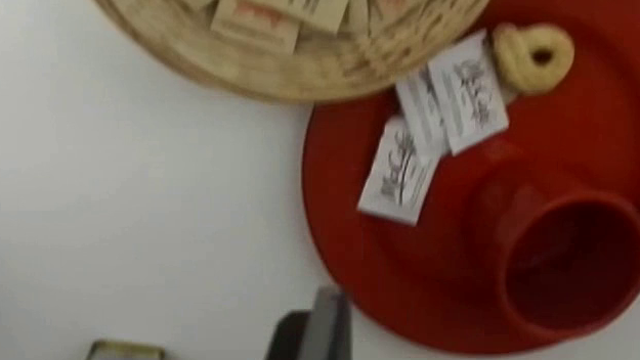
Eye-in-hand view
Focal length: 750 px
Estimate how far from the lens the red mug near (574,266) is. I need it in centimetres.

45

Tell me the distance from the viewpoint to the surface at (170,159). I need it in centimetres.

46

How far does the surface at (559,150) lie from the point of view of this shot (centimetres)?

47

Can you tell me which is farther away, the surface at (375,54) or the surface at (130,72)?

surface at (130,72)

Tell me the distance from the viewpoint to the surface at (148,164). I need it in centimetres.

46

